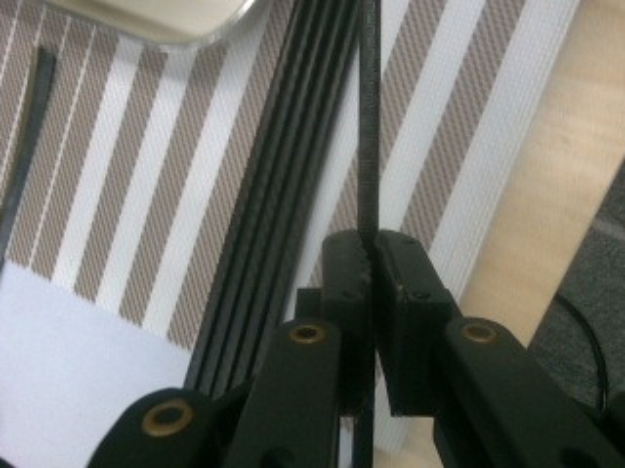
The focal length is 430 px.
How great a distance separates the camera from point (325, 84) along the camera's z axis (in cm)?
14.1

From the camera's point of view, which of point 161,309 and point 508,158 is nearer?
point 508,158

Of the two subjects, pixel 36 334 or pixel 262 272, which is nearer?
pixel 262 272

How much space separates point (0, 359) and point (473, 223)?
0.656ft

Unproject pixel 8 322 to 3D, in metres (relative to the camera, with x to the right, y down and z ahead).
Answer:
(-0.128, 0.038, 0.183)

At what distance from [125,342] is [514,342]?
0.490ft

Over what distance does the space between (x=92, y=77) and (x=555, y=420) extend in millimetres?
185

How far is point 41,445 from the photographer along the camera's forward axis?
18.1 cm

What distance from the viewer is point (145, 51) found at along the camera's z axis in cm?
16.2

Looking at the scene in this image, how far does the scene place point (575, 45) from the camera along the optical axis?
0.462 feet

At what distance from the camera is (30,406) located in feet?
0.596

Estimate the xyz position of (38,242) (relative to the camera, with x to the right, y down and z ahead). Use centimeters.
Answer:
(-11.3, 0.4, 17.8)

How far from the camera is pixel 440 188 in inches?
5.38

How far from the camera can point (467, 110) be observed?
0.438 feet

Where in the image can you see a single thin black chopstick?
[368,117]

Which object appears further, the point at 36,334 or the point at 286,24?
the point at 36,334

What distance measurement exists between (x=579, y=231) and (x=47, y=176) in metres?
0.203

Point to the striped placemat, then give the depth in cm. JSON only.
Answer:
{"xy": [159, 195], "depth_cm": 16.2}

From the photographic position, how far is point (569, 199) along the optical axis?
143 mm
